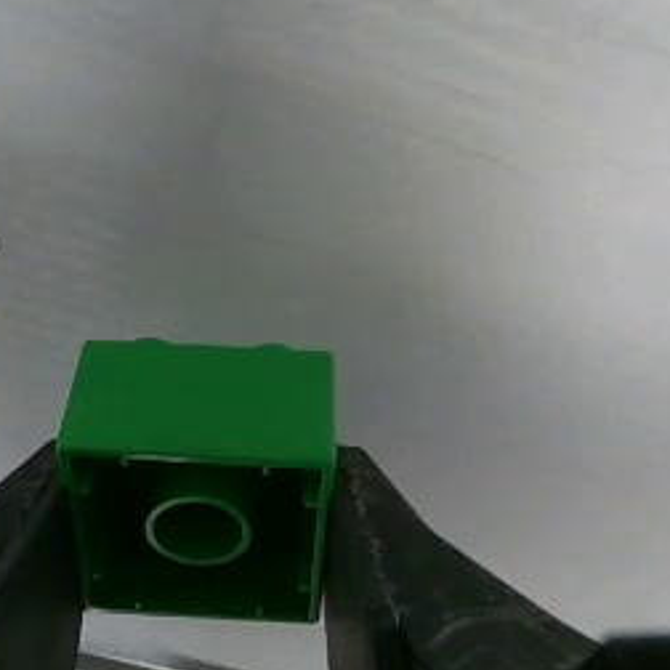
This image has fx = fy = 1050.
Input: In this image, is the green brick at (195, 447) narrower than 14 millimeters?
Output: no
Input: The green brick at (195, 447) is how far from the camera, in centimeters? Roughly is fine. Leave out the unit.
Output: 12
